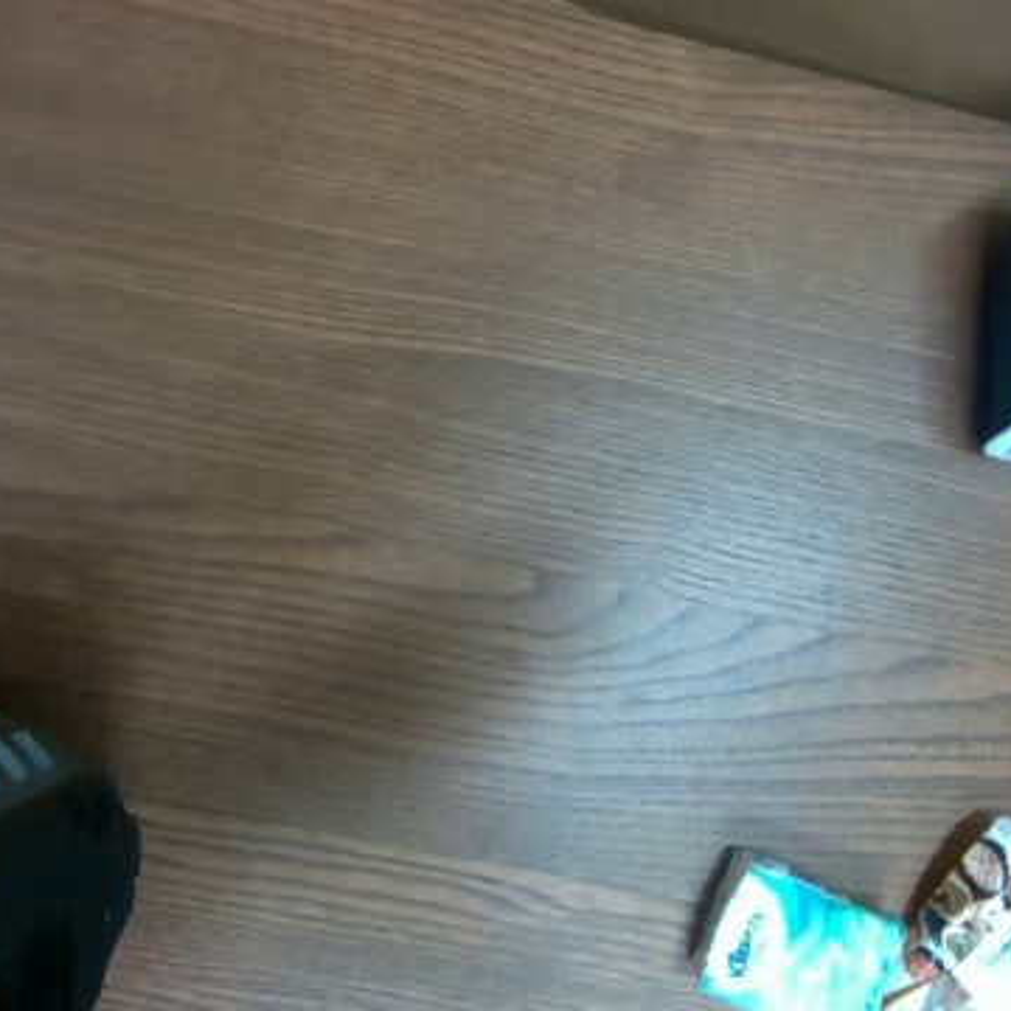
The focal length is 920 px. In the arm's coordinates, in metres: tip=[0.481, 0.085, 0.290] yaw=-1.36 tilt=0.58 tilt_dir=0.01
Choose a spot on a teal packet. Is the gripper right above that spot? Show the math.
Teal packet: pixel (798, 953)
Where the gripper would land: (506, 663)
Gap right in the image ≈ 0.117 m
Gap up in the image ≈ -0.113 m
Image right, in the arm's axes = (cos(yaw), sin(yaw)) = (cos(-1.36), sin(-1.36)) = (0.209, -0.978)
Image up, in the arm's axes = (-sin(yaw), cos(yaw)) = (0.978, 0.209)
Move = gap right × image right + gap up × image up = 0.117 × (0.209, -0.978) + (-0.113) × (0.978, 0.209) = (-0.086, -0.138) m
New position = tip + move = (0.481, 0.085) + (-0.086, -0.138) = (0.395, -0.053) m
Length of the move = √((-0.086)² + (-0.138)²) = 0.163 m
Lined up (within 0.02 m)? 0.163 ≥ 0.02, so no
